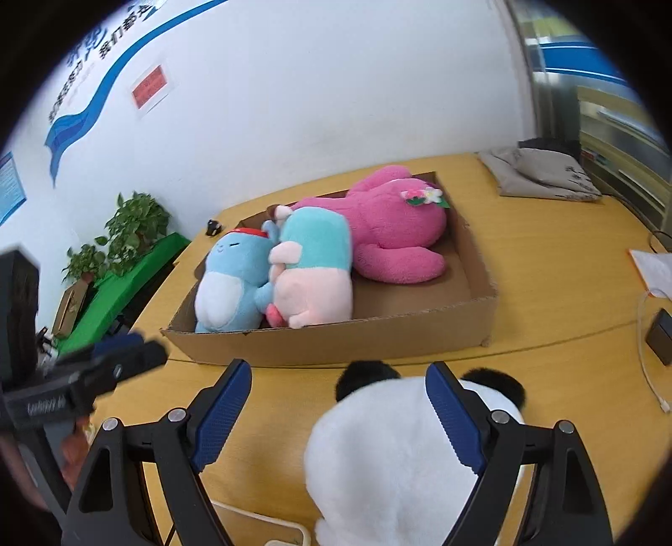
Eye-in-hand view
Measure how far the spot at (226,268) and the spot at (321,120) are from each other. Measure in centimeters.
Roughly 72.5 cm
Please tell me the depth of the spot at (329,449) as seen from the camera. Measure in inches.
Roughly 5.3 in
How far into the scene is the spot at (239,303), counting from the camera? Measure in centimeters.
Roughly 33.6 cm
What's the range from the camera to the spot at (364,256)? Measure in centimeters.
Roughly 38.1 cm
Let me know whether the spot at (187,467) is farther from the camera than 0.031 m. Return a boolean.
True
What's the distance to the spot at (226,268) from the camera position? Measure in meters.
Roughly 0.346 m
